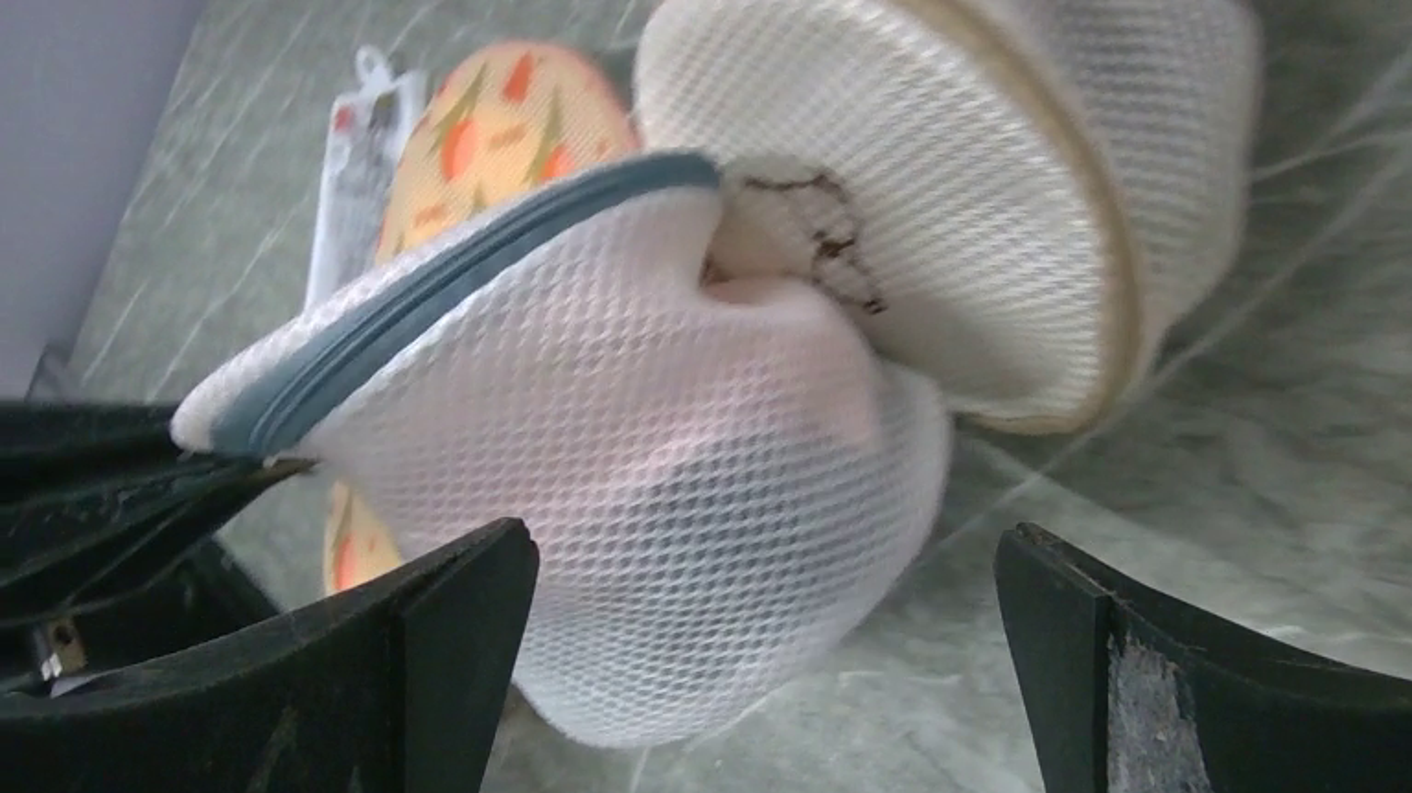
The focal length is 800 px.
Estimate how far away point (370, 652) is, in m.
0.09
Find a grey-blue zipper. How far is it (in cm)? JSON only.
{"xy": [295, 394], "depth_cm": 15.9}
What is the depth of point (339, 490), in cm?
38.8
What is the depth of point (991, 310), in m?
0.21
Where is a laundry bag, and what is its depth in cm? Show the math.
Location: (593, 396)
Endpoints: (398, 256), (804, 664)
Span in pixels = √((804 - 398)² + (664 - 256)²) = 576 px
Actual span ≈ 12.7 cm
Depth = focal length · actual span / span in pixels = 800 · 12.7 / 576 = 17.6 cm
